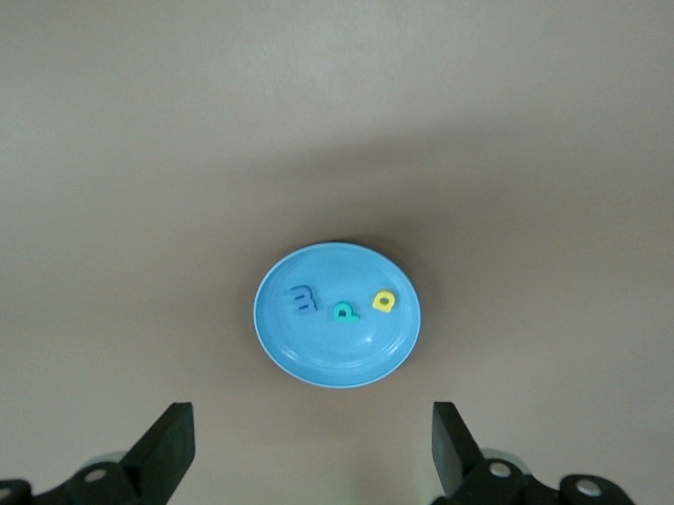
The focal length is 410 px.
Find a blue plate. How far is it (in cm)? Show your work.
Position in the image: (338, 310)
Edge pixels: (254, 315), (419, 315)
Span in the image = 419 - 254 = 165 px
Actual span ~ 19.6 cm
Depth = focal length * actual span / span in the image = 410 * 19.6 / 165 = 48.7 cm
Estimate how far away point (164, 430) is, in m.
0.126
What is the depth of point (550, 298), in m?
0.488
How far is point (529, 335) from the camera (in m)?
0.508
